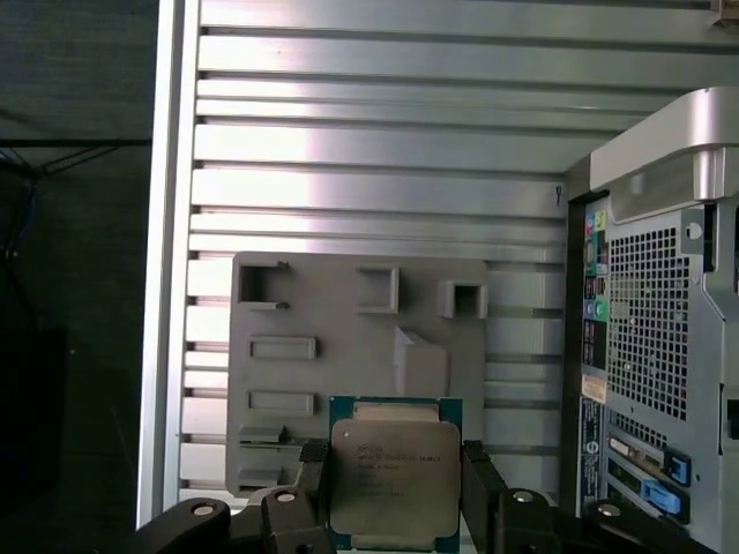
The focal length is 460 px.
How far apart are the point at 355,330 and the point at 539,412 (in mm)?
176

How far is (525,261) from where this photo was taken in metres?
0.399

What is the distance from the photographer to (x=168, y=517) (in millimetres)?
98

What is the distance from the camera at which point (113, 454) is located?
1228 mm

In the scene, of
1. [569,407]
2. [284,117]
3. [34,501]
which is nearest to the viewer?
[569,407]

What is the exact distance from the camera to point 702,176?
0.780 feet

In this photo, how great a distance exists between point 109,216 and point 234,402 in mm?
1086

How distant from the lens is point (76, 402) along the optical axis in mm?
1232

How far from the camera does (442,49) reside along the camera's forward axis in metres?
0.402

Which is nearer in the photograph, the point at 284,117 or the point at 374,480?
the point at 374,480

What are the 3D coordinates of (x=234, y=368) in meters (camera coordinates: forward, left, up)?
(0.390, 0.113, -0.074)

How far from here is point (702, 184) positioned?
0.238 meters

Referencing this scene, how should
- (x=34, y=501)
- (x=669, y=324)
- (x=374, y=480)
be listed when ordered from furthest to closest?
(x=34, y=501), (x=669, y=324), (x=374, y=480)

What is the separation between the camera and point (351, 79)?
1.320 ft

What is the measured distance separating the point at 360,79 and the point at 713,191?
0.282 m

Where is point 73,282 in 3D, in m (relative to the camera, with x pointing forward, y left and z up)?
(1.245, 0.806, -0.001)

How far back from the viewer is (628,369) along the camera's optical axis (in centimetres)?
30.9

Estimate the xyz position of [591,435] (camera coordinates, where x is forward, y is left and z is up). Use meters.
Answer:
(0.377, -0.186, -0.127)

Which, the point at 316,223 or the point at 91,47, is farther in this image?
the point at 91,47

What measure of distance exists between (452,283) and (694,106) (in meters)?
0.183

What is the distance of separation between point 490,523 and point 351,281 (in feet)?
0.947

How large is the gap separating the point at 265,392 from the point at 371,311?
11.6 centimetres

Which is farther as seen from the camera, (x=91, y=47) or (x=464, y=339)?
(x=91, y=47)
